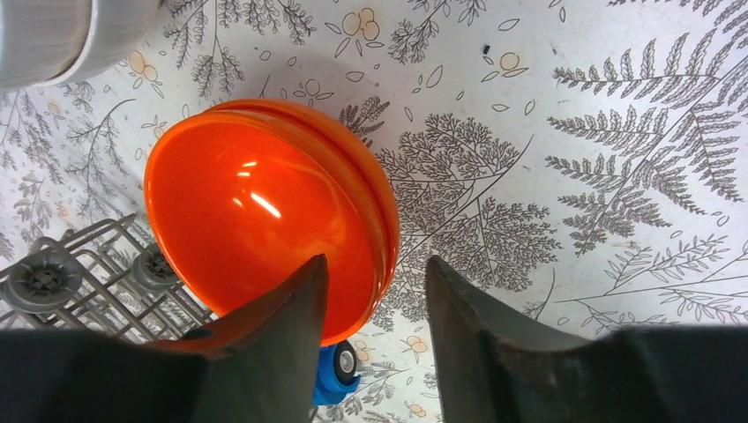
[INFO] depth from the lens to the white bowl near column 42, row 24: 4.9 inches.
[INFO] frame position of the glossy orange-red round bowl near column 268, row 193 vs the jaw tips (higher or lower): Higher.
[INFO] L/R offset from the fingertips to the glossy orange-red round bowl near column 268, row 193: 2.1 inches left.
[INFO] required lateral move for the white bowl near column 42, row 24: Left.
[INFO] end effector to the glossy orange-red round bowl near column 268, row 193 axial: 1.8 inches.
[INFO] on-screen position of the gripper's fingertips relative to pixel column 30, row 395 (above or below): Above.
